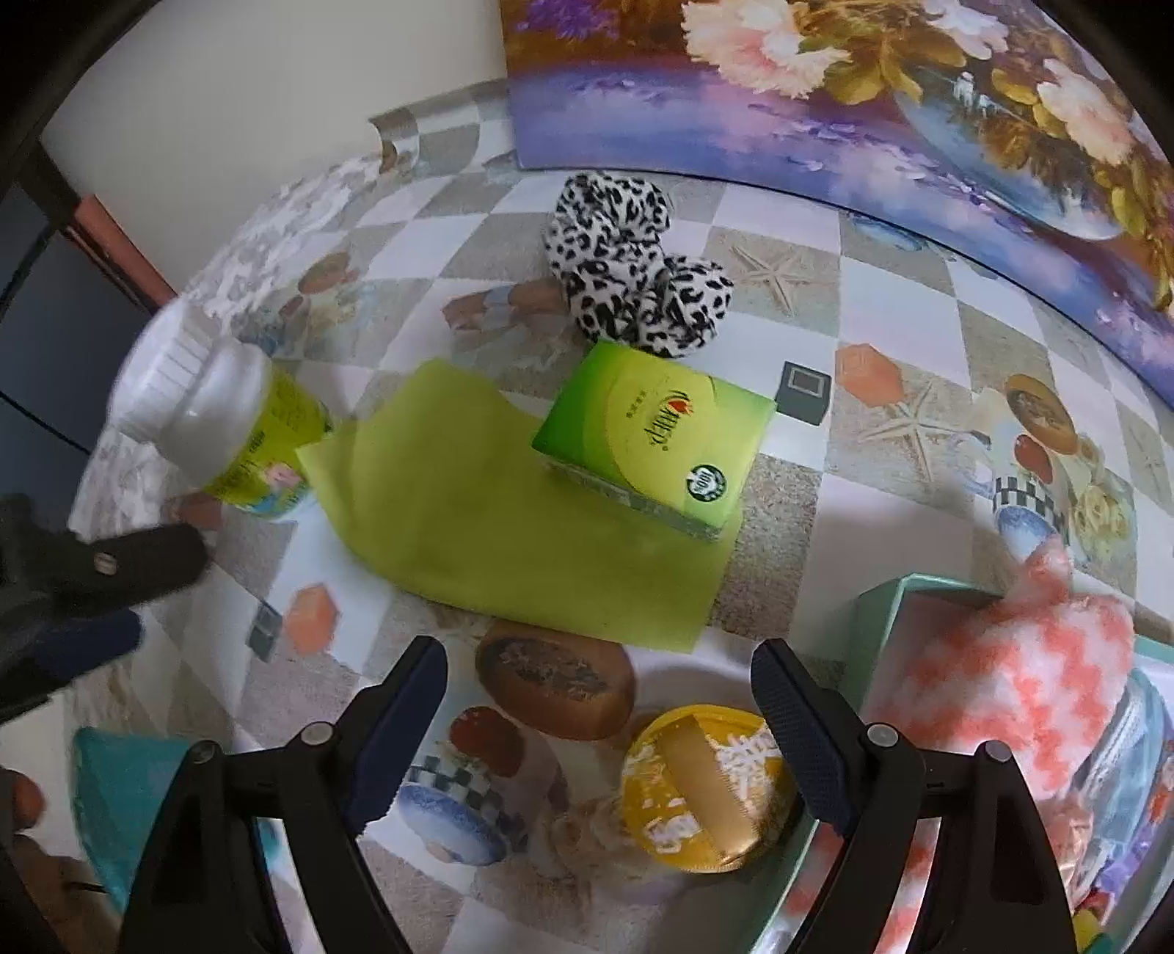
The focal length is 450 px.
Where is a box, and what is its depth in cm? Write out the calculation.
Position in the image: (662, 435)
Opposite edges: (557, 398), (748, 473)
Apparent span = sqrt((748 - 557)^2 + (473 - 398)^2) = 205 px
Actual span: about 6.3 cm
Depth = focal length * actual span / apparent span = 450 * 6.3 / 205 = 13.8 cm
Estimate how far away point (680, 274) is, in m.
0.140
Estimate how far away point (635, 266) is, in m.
0.153
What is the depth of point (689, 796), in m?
0.102
